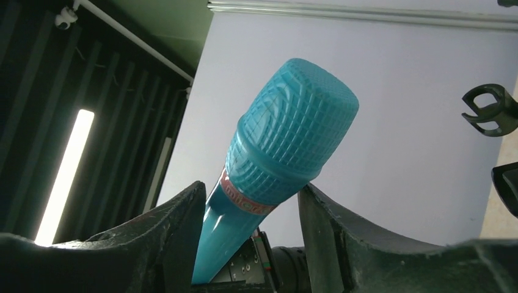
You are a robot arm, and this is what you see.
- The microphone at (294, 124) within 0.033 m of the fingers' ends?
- no
